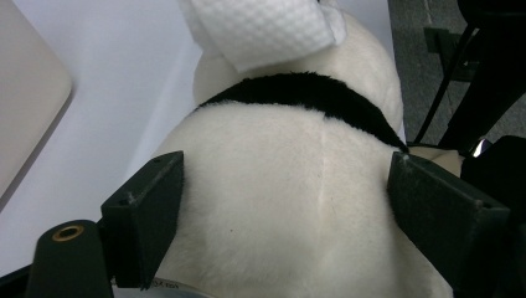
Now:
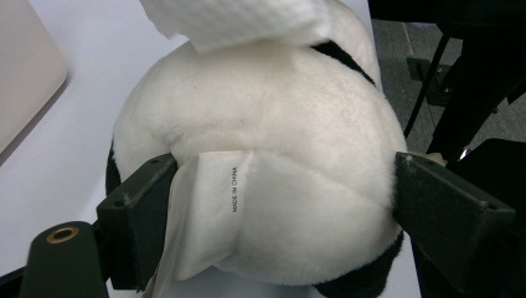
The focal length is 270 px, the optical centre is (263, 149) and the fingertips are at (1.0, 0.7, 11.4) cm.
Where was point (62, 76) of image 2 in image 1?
[67, 88]
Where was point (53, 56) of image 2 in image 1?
[57, 69]
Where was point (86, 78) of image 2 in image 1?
[92, 87]
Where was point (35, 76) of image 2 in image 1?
[40, 94]
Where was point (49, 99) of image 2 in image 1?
[56, 114]
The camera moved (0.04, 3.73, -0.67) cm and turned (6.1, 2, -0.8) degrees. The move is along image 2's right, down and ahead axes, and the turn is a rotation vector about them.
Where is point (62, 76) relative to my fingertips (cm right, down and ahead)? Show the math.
Same point in image 1: (67, 88)
Lens distortion: small
Without the rotation = (67, 88) rotated by (-6.1, -2, 0.8) degrees = (57, 114)
Disparity in y = 114 − 76 = 38 px
Pixels from centre = 114 − 149 = -35 px
Depth = (focal length × move down − pixels from centre × move ahead) / disparity = (270 × 3.73 − (-35) × (-0.67)) / 38 = (1007.1 − 23.45) / 38 = 983.65 / 38 = 25.9 cm
Right of the camera ≈ -19.5 cm
Down from the camera ≈ -7.1 cm
From the fingertips = (right, down, depth) − fingertips = (-19.5, -7.1, 25.9) − (1.0, 0.7, 11.4) = (-20.5, -7.8, 14.5) cm
Would closing now pinch that exact spot? no
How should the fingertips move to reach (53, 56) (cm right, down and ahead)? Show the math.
Same point in image 1: (57, 69)
Lens distortion: small
Without the rotation = (57, 69) rotated by (-6.1, -2, 0.8) degrees = (48, 95)
Disparity in y = 95 − 56 = 39 px
Pixels from centre = 95 − 149 = -54 px
Depth = (focal length × move down − pixels from centre × move ahead) / disparity = (270 × 3.73 − (-54) × (-0.67)) / 39 = (1007.1 − 36.18) / 39 = 970.92 / 39 = 24.9 cm
Right of the camera ≈ -19.5 cm
Down from the camera ≈ -8.7 cm
From the fingertips = (right, down, depth) − fingertips = (-19.5, -8.7, 24.9) − (1.0, 0.7, 11.4) = (-20.5, -9.4, 13.5) cm
Would closing now pinch that exact spot? no
